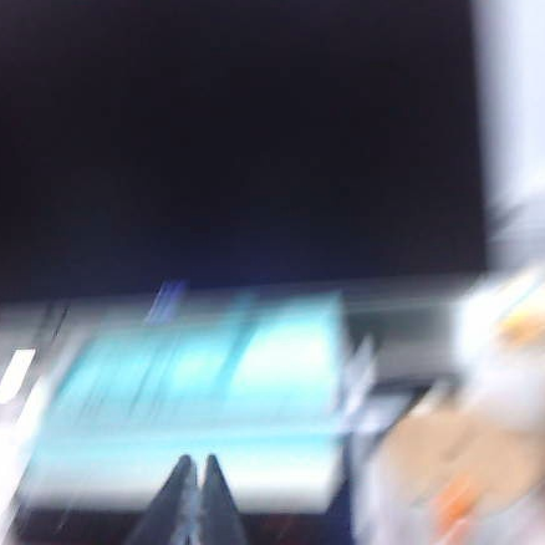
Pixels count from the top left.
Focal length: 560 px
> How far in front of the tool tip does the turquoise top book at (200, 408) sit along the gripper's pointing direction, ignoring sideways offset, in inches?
The turquoise top book at (200, 408) is 9.8 in ahead.
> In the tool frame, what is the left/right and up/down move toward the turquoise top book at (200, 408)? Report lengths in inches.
To line the gripper up with the turquoise top book at (200, 408) in its own frame, it should move 1.6 in left and 10.3 in down.
